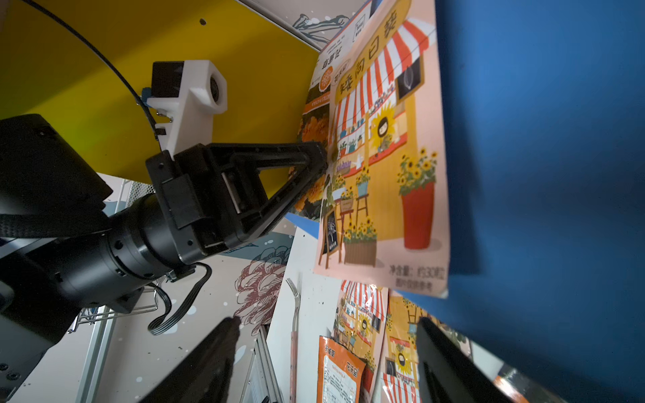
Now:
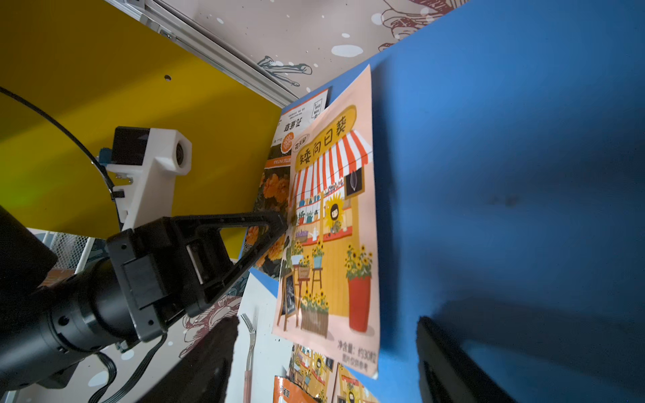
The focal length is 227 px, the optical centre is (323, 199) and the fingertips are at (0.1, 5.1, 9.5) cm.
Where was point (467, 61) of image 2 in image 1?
out of view
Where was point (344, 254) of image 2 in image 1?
[396, 169]
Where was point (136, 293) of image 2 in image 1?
[174, 213]
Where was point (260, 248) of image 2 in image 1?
[298, 181]
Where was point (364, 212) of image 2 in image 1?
[424, 108]
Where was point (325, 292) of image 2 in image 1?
[372, 218]
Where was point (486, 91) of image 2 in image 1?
out of view
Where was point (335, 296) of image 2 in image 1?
[385, 220]
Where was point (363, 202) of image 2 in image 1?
[423, 96]
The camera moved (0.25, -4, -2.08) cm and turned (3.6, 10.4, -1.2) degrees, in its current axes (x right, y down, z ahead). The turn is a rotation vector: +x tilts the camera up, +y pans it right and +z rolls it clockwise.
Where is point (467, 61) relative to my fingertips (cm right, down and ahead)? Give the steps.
Same point in image 1: out of view, so can't triangulate
Depth by eye ≈ 11.7 cm
Right of the camera ≈ 7.4 cm
Down from the camera ≈ -6.6 cm
From the fingertips = (right, down, depth) − fingertips = (7.4, -6.6, 11.7) − (0.1, 5.1, 9.5) = (7.3, -11.7, 2.2) cm
If I closed now, would that point be between the fingertips? no
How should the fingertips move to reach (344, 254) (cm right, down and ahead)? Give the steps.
Same point in image 1: (396, 169)
Lens distortion: small
Corrected for the turn = (396, 169) rotated by (-3.6, -10.4, 1.2) degrees = (353, 185)
Parallax in y = 185 − 254 = -69 px
Pixels from centre = 185 − 199 = -14 px
Depth = (focal length × move down − pixels from centre × move ahead) ÷ parallax = (227 × (-4) − (-14) × (-2.08)) ÷ (-69) = (-908 − 29.12) ÷ (-69) = -937.12 ÷ (-69) = 13.6 cm
Right of the camera ≈ 1.3 cm
Down from the camera ≈ 3.1 cm
From the fingertips = (right, down, depth) − fingertips = (1.3, 3.1, 13.6) − (0.1, 5.1, 9.5) = (1.2, -2.0, 4.1) cm
If I closed now, would that point be between the fingertips? no
